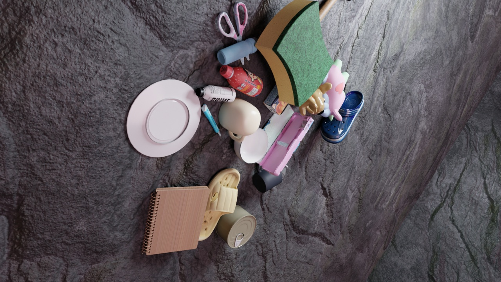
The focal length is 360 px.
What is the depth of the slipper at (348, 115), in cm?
136.1
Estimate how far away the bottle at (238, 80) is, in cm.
98.0
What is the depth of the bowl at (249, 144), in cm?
110.4
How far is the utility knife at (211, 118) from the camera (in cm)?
100.7
